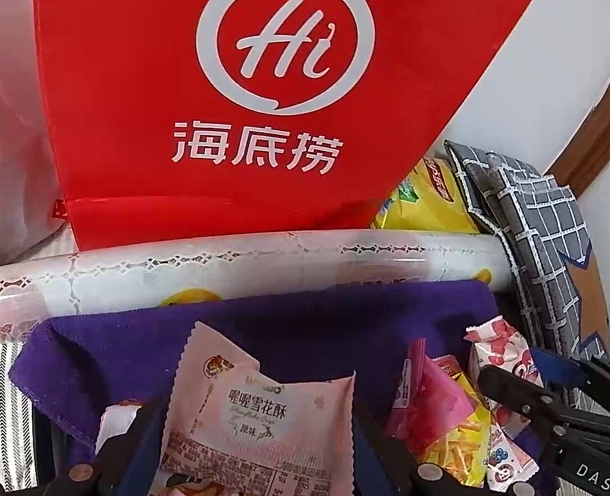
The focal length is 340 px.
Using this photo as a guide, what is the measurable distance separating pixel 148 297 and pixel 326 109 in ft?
0.445

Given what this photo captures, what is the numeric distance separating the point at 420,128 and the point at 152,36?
0.157 metres

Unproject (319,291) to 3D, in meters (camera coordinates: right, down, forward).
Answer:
(0.009, 0.026, 0.204)

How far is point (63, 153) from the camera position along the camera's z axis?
0.467 feet

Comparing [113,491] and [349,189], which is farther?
[349,189]

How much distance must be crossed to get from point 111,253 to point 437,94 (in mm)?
202

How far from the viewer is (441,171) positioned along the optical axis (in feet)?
1.185

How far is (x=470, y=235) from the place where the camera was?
11.58 inches

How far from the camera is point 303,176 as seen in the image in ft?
0.690

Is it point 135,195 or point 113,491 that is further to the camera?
point 135,195

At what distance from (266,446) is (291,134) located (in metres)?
0.154

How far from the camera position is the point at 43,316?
0.425ft

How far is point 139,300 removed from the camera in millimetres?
154

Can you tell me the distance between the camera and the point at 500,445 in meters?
0.180

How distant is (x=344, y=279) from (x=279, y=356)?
0.062 meters

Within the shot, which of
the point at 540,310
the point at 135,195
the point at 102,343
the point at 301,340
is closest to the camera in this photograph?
the point at 102,343

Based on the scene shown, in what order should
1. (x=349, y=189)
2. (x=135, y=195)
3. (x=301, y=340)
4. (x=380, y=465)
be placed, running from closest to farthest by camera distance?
1. (x=380, y=465)
2. (x=135, y=195)
3. (x=301, y=340)
4. (x=349, y=189)

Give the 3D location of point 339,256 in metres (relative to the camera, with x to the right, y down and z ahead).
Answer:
(0.021, 0.005, 0.207)

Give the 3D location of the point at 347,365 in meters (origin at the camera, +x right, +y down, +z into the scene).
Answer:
(0.029, 0.074, 0.211)

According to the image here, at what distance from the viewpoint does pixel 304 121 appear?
17.9 cm

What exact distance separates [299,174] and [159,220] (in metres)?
0.092

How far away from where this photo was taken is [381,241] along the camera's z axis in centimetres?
22.7

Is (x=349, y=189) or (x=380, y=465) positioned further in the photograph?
(x=349, y=189)
